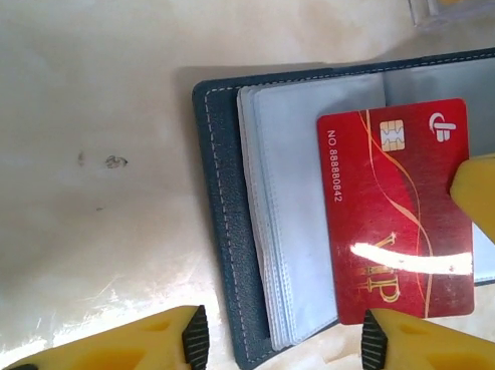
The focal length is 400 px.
How far in front of the tool tip does the red VIP card at 395,211 sit along the gripper's axis, ignoring sideways offset? Answer: Something like 6 cm.
What lateral offset separates the red VIP card at 395,211 from the gripper's fingertips? Answer: 4 cm to the right or so.
